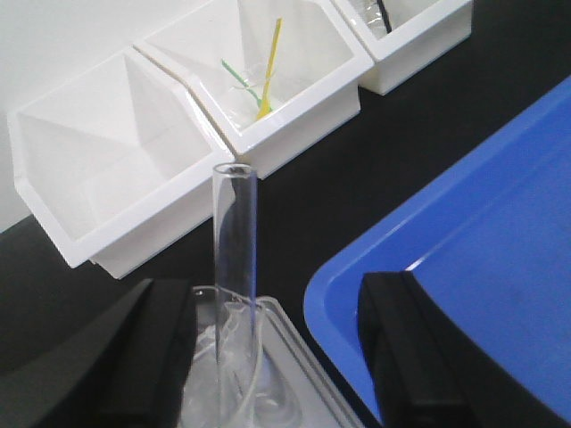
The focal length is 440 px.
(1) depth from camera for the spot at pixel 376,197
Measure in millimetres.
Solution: I'd estimate 358 millimetres.
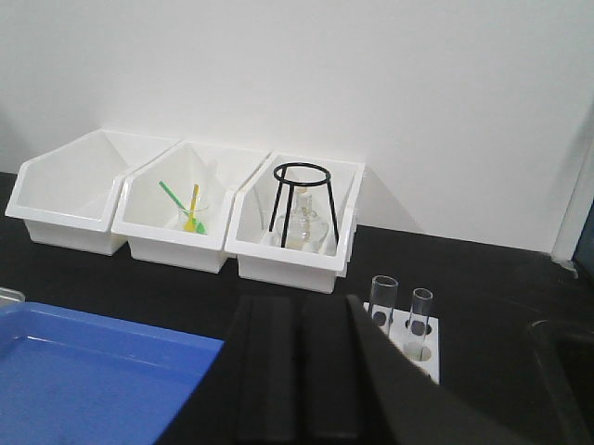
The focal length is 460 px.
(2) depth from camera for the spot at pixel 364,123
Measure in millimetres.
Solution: I'd estimate 717 millimetres.
